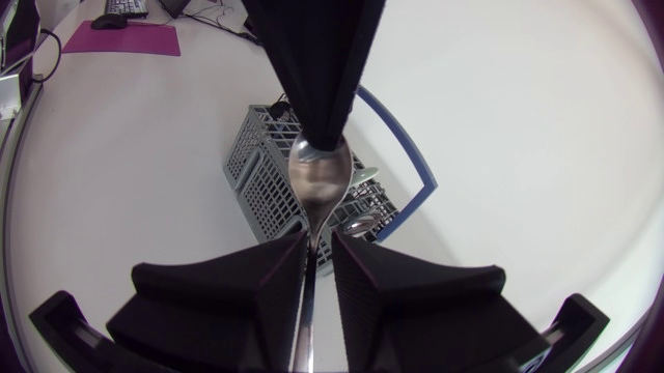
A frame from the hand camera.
- How much distance lies between the spot at column 411, row 122 and the spot at column 172, row 197, point to point?
A) 1349 mm
B) 944 mm
C) 661 mm
D) 462 mm
- C) 661 mm
- Report the depth value at the spot at column 433, row 58.
A) 877 mm
B) 608 mm
- B) 608 mm
- Relative to the camera, is the spot at column 522, row 181 farther off than the spot at column 172, row 197?
A) Yes
B) No
- A) Yes
- From this vantage point, how far off is the spot at column 133, row 177?
A) 235 mm
B) 144 mm
C) 88 mm
- A) 235 mm
